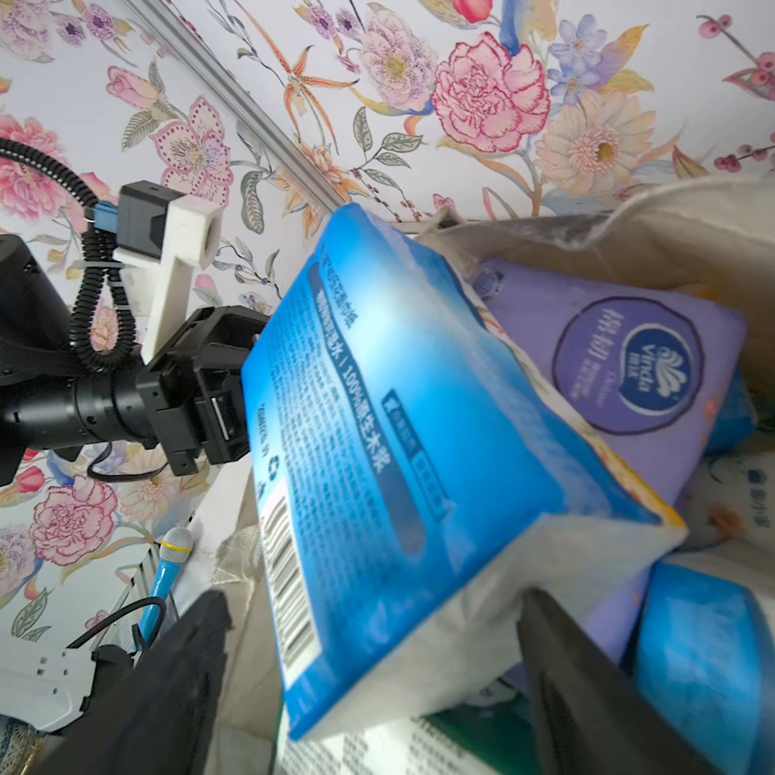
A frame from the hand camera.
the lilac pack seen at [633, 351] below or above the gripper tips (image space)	above
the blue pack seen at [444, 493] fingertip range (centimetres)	3.4
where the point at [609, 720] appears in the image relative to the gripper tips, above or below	below
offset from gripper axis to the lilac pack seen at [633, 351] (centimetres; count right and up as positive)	[8.3, 3.1]
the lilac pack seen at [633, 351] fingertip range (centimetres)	11.1
